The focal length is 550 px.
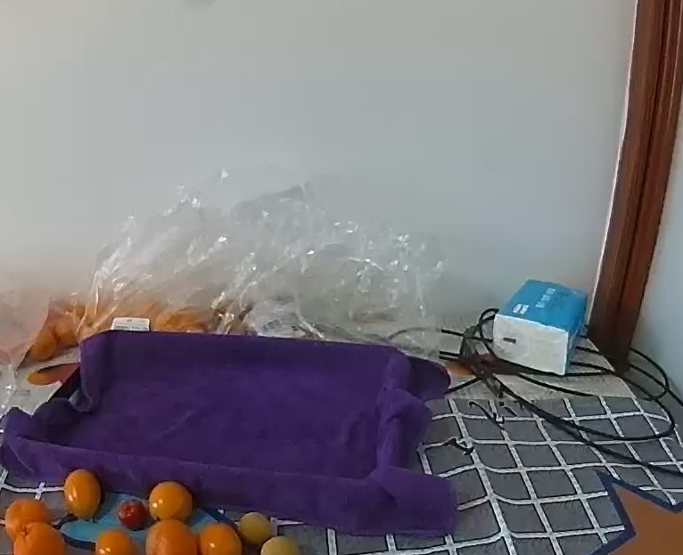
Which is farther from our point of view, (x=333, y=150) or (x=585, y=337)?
(x=585, y=337)

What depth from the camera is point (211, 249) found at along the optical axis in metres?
0.662

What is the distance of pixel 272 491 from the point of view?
38.0 centimetres

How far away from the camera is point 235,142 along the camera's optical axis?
0.659 metres

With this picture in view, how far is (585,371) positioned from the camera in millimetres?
596

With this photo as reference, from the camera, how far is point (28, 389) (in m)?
0.548

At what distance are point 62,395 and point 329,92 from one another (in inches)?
17.68

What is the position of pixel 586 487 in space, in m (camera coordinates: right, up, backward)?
(0.207, -0.171, -0.405)

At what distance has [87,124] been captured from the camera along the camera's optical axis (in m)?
0.634

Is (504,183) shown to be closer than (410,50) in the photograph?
No

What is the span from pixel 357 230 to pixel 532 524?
0.373 meters

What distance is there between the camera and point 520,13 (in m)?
0.617

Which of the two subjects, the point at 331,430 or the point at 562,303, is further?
the point at 562,303

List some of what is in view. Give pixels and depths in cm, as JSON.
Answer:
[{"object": "purple towel-lined tray", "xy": [226, 413], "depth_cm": 50.1}, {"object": "small red fruit", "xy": [132, 513], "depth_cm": 36.6}, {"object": "blue-white box", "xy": [539, 324], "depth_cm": 57.6}]

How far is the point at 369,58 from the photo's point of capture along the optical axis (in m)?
0.634

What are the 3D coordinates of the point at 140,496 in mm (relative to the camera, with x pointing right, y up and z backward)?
(-167, -168, -398)

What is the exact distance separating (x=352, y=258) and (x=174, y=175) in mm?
250

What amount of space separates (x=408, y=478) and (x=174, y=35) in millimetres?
566
